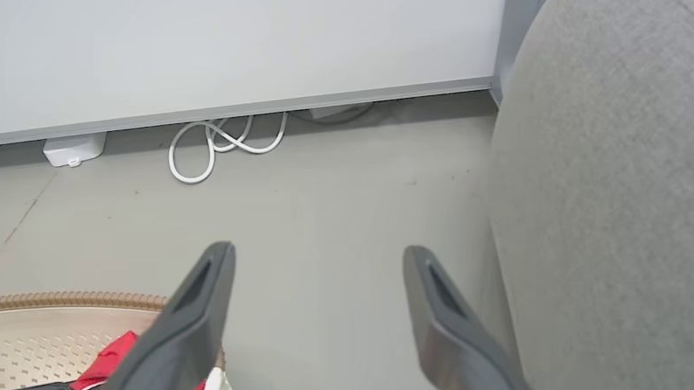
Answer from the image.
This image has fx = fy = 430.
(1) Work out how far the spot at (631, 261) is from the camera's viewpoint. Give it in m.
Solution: ~0.175 m.
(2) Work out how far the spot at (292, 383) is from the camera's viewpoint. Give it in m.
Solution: ~0.420 m.
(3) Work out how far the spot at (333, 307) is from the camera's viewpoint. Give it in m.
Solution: ~0.480 m.
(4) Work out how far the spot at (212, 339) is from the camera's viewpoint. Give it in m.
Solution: ~0.081 m.
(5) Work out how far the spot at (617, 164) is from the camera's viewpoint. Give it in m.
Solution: ~0.195 m.
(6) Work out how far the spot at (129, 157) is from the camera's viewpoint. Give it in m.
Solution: ~0.717 m.
